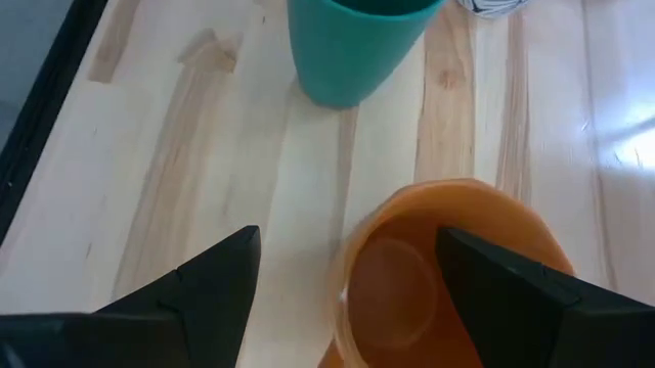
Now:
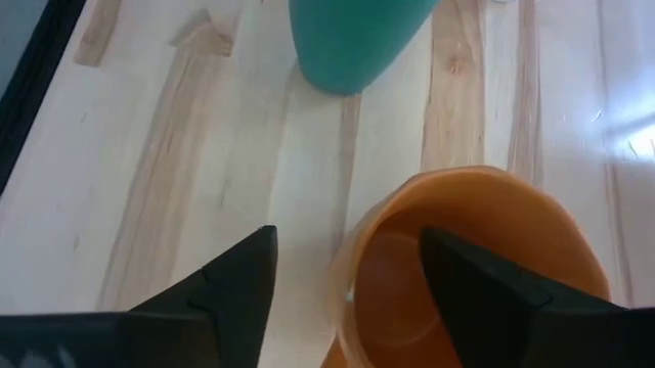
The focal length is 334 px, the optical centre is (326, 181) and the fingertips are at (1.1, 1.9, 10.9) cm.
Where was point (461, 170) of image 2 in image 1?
[444, 182]
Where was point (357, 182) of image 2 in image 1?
[354, 191]
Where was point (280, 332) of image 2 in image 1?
[280, 334]
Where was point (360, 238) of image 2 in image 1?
[354, 244]
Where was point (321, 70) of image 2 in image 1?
[320, 85]
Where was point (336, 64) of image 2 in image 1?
[333, 82]
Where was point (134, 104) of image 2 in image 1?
[143, 118]
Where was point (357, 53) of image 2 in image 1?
[353, 72]
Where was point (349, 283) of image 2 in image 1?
[342, 286]
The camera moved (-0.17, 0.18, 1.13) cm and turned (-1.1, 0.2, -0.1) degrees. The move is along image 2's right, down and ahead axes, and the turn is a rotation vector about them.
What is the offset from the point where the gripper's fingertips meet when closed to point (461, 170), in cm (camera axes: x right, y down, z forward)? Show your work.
Same point in image 1: (444, 182)
Lens distortion: small
Without the rotation = (444, 182) rotated by (1.1, -0.2, 0.1) degrees = (443, 176)
Shift in x = 443 - 461 = -18 px
Pixels from centre = 443 - 326 = 117 px
Depth = (focal length × move right - pixels from centre × move ahead) / shift = (334 × (-0.17) - 117 × 1.13) / (-18) = (-56.78 - 132.21) / (-18) = -188.99 / (-18) = 10.5 cm
Right of the camera = (x - centre x) × depth / focal length = (461 - 326) × 10.5 / 334 = 4.2 cm
Down from the camera = (y - centre y) × depth / focal length = (170 - 181) × 10.5 / 334 = -0.3 cm
Offset = (right, down, depth) - fingertips = (4.2, -0.3, 10.5) - (1.1, 1.9, 10.9) = (3.1, -2.2, -0.4) cm
Between the fingers? no
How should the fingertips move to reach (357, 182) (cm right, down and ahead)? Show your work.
Same point in image 1: (354, 191)
Lens distortion: small
Without the rotation = (354, 191) rotated by (1.1, -0.2, 0.1) degrees = (353, 185)
Shift in x = 353 - 357 = -4 px, too small to triangulate
Depth by eye ≈ 20.5 cm
Right of the camera = (x - centre x) × depth / focal length = (357 - 326) × 20.5 / 334 = 1.9 cm
Down from the camera = (y - centre y) × depth / focal length = (182 - 181) × 20.5 / 334 = 0.1 cm
Offset = (right, down, depth) - fingertips = (1.9, 0.1, 20.5) - (1.1, 1.9, 10.9) = (0.8, -1.8, 9.6) cm
Between the fingers? no
